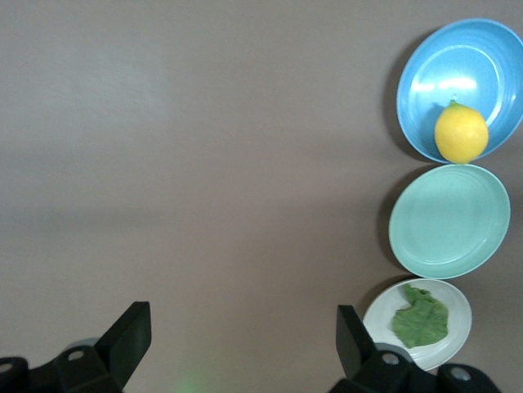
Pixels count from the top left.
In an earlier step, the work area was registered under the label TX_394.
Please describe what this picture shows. The picture shows a blue dish with a yellow lemon, an empty mint-green dish and a white dish holding a green leafy item, all on a plain greyish surface with black gripper parts at the lower edge.
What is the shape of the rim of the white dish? The rim of the white dish is round.
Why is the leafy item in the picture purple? It is green, not purple.
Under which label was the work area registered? TX_394
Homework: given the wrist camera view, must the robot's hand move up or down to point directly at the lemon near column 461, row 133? up
